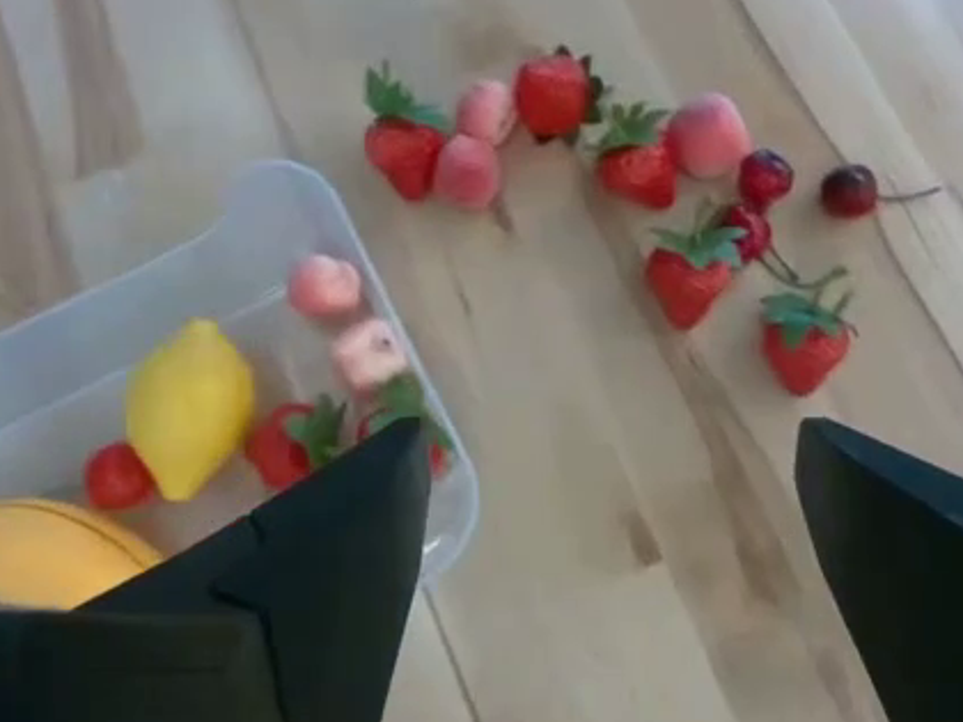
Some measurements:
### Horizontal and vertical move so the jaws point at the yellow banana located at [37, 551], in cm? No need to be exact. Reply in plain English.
To face the yellow banana located at [37, 551] head-on, the hand should translate 19cm to the left and 10cm down.

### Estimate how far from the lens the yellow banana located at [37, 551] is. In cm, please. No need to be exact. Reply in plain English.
In this image, the depth of the yellow banana located at [37, 551] is roughly 25cm.

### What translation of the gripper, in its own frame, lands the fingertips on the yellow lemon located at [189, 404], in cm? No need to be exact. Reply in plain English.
The TCP reaches the yellow lemon located at [189, 404] after a tool-frame translation of 14cm to the left, 6cm down and 13cm forward.

